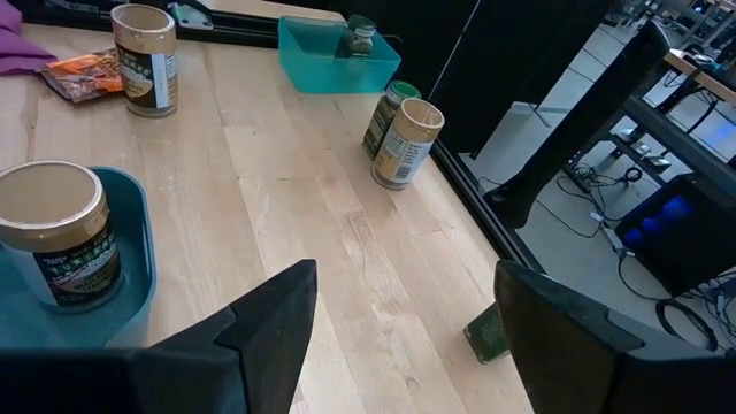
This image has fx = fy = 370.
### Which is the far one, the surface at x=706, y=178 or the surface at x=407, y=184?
The surface at x=706, y=178, by depth.

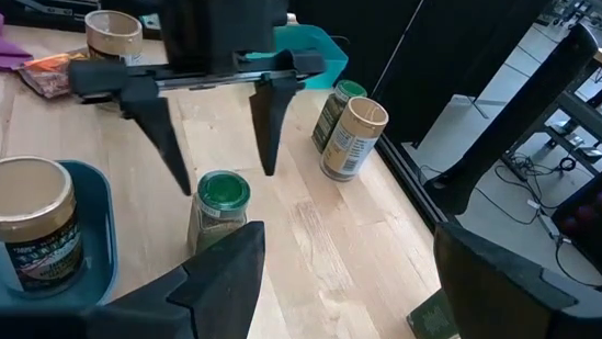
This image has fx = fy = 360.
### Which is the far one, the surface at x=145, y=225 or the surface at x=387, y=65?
The surface at x=387, y=65, by depth.

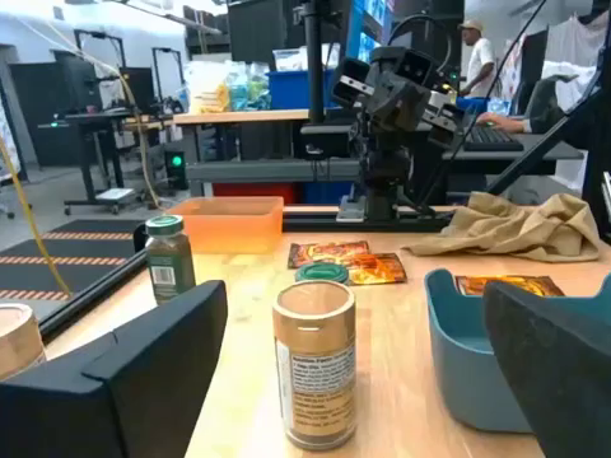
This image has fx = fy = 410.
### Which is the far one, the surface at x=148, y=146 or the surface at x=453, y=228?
The surface at x=148, y=146, by depth.

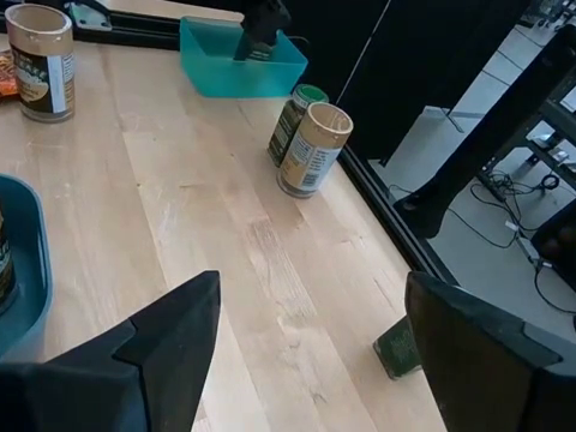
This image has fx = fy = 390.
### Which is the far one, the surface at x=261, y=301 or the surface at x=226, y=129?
The surface at x=226, y=129, by depth.

